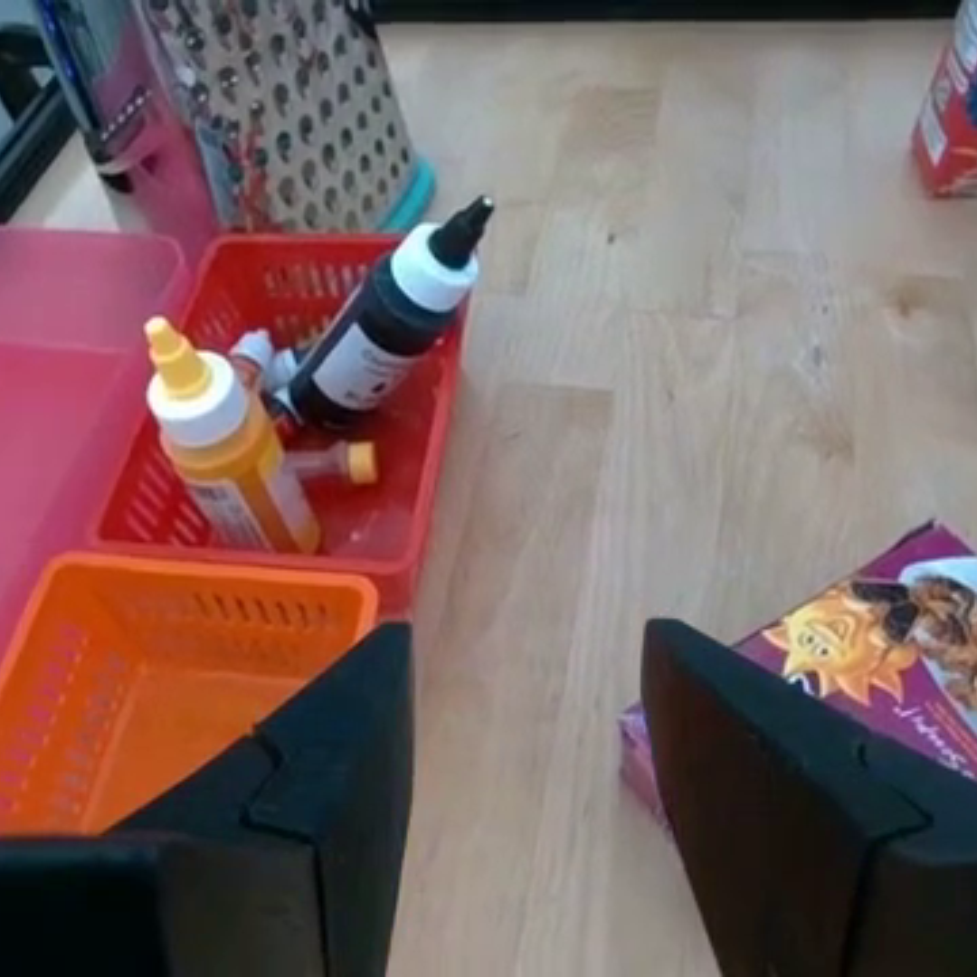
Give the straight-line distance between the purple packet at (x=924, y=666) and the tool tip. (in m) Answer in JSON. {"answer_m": 0.180}
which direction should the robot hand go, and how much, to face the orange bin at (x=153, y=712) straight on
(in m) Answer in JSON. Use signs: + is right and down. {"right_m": -0.112, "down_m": 0.120}
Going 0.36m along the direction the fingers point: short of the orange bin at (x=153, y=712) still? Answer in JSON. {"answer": false}
